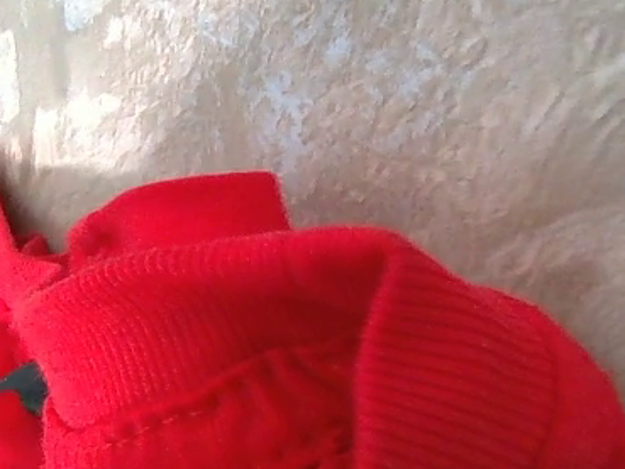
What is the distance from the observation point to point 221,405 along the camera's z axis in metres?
0.065

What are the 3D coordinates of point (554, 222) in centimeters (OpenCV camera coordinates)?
(2.3, -0.1, 6.5)

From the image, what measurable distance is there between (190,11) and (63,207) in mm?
51

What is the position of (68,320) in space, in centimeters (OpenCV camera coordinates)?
(-2.6, 0.9, 6.9)

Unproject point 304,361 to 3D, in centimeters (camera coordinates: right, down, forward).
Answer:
(-0.1, 1.3, 6.6)

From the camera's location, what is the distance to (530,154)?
0.213ft

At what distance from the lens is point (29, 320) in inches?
2.86

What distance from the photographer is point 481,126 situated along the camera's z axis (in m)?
0.068

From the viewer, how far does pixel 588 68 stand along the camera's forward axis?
0.060m

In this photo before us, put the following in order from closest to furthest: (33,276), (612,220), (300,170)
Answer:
(612,220)
(300,170)
(33,276)

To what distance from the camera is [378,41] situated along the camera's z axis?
0.073 metres

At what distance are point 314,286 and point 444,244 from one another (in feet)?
0.057

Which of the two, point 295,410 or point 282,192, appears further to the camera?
point 282,192

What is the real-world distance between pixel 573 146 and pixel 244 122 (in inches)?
1.68

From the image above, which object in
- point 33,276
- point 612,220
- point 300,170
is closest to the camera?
point 612,220

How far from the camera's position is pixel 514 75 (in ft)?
0.212

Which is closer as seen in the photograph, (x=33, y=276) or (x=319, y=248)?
(x=319, y=248)

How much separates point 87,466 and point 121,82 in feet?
0.202

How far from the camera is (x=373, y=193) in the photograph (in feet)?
0.255

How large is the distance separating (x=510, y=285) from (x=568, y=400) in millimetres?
14

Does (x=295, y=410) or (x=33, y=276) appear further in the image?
(x=33, y=276)

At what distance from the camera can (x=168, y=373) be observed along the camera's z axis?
66mm
